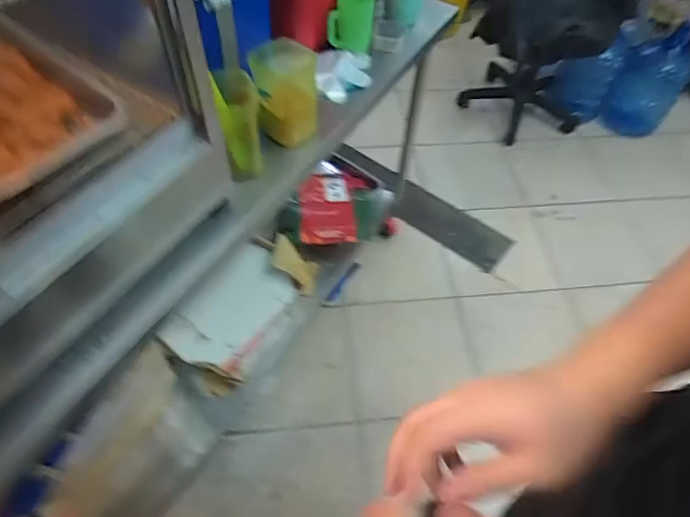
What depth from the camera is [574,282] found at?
1747 millimetres

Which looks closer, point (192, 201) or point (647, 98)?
point (192, 201)

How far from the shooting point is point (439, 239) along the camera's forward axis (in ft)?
5.866

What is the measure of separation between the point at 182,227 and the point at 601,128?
2.125m

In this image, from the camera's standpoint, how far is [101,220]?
584mm

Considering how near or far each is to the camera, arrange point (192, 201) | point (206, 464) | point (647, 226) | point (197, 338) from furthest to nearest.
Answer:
point (647, 226)
point (206, 464)
point (197, 338)
point (192, 201)

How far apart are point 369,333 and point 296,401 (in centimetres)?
32.6

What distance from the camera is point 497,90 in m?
2.285

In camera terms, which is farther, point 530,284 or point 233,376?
point 530,284

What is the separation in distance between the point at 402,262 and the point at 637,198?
108.5 cm

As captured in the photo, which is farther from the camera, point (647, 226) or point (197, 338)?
point (647, 226)

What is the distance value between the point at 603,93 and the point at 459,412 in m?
2.295

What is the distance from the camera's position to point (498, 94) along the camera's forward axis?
2286mm

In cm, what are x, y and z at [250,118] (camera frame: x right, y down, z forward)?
(-16.2, -24.1, 82.6)

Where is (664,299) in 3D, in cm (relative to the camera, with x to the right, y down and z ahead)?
(22.9, 2.9, 34.4)

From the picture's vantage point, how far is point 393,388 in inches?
58.96

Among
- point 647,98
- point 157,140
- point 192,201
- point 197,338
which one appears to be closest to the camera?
point 157,140

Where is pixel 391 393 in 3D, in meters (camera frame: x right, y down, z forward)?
(0.144, 0.417, 1.489)

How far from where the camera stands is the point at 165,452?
4.147ft

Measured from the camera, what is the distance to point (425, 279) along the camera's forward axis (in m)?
1.730

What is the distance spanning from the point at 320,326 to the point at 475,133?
124.0 centimetres

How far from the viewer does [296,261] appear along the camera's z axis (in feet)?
4.288

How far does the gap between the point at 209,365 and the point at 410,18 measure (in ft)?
3.483
